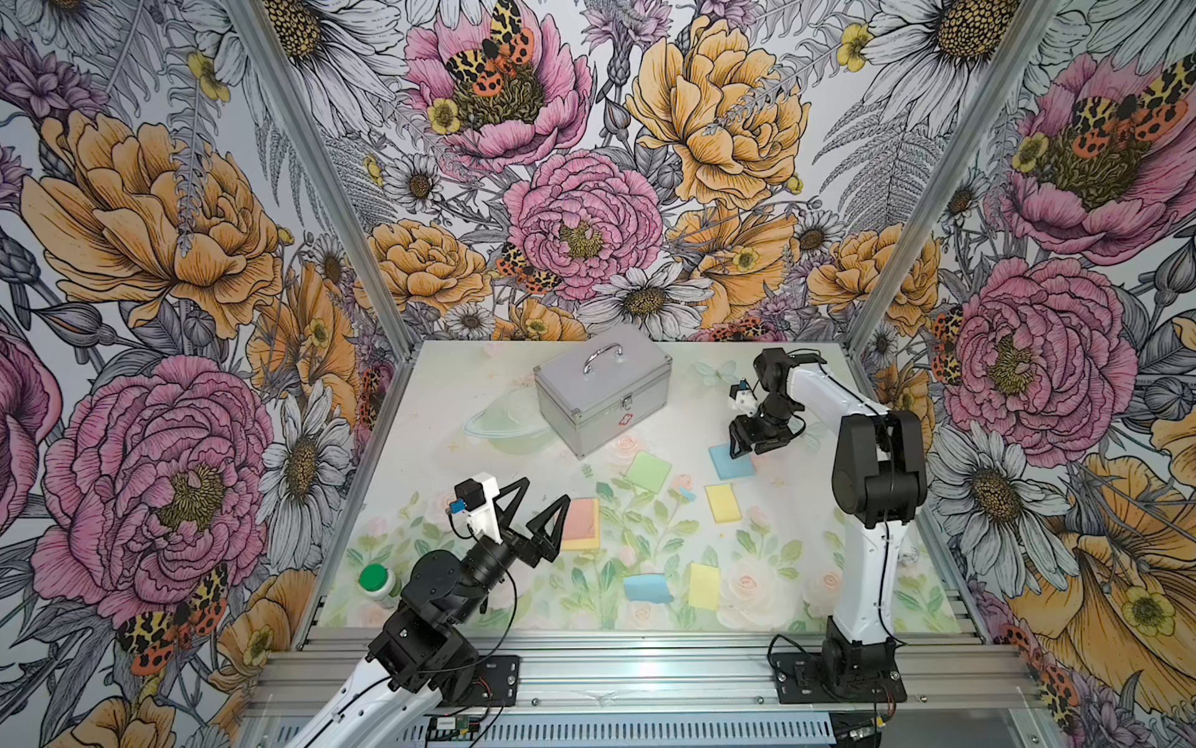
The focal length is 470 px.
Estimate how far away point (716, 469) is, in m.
1.004
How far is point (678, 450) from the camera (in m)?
1.052
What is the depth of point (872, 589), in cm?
62.0
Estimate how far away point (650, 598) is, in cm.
83.4
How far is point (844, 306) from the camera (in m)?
1.196
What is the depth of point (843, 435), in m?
0.592
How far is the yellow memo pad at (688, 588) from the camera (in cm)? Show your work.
Opposite edges: (688, 611), (689, 564)
Actual size ≈ 8.0 cm
Size in the image = √((689 - 688)² + (611 - 564)²) = 47 px
Depth = focal length · actual size / size in the image = 470 · 8.0 / 47 = 80.0 cm
